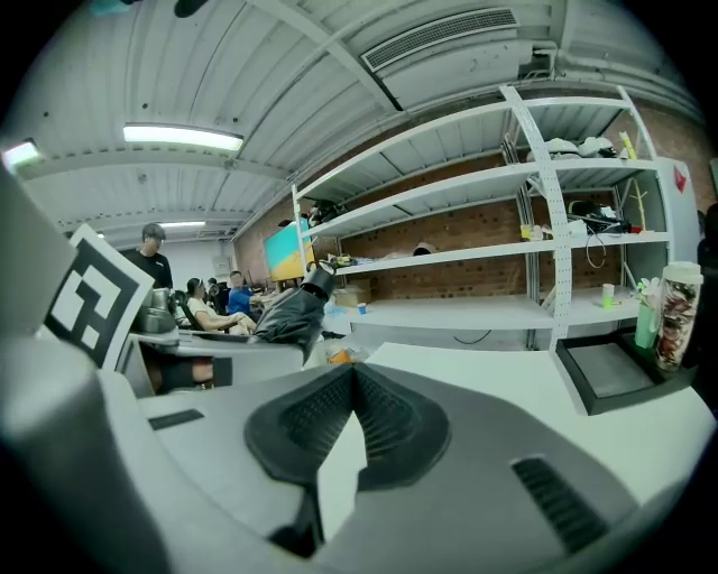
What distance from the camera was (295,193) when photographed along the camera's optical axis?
1.577m

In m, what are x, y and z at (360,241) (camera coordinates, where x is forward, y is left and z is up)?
(1.961, -0.027, 0.476)

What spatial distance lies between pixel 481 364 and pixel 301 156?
3.050 m

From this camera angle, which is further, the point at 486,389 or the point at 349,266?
the point at 349,266

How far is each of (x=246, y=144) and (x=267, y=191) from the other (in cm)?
142.0

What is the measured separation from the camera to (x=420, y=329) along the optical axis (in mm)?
1665

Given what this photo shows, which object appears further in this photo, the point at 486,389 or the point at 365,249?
the point at 365,249

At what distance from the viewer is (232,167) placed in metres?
1.481

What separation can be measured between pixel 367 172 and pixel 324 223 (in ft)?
1.963

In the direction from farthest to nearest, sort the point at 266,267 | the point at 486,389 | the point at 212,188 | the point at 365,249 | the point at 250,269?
the point at 250,269, the point at 266,267, the point at 212,188, the point at 365,249, the point at 486,389

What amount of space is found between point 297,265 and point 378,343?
1.319 m

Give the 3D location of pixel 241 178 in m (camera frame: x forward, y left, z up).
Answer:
(2.299, 1.995, 1.768)

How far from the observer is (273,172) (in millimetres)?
2239

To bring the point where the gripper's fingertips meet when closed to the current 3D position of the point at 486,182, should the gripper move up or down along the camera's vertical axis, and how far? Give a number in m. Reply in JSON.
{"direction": "up", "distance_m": 0.638}

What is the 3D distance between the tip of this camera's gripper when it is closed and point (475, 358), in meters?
0.412

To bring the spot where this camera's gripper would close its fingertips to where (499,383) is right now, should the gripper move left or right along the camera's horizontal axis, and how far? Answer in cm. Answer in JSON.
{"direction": "right", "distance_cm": 28.9}

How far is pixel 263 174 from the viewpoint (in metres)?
2.117

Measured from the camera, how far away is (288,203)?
8.692 feet

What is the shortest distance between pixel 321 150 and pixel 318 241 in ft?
4.556

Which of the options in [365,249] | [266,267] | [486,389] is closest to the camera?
[486,389]

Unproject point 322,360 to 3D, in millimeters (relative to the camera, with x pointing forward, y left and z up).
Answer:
(1561, 352, -774)

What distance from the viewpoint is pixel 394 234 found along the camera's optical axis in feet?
5.622

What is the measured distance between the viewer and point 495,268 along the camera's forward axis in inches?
48.24

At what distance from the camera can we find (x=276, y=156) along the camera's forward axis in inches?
79.78

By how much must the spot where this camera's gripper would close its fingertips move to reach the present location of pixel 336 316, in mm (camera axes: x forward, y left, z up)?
(1364, 191, -255)

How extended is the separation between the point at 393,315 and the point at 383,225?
0.942m

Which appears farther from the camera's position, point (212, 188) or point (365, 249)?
point (212, 188)
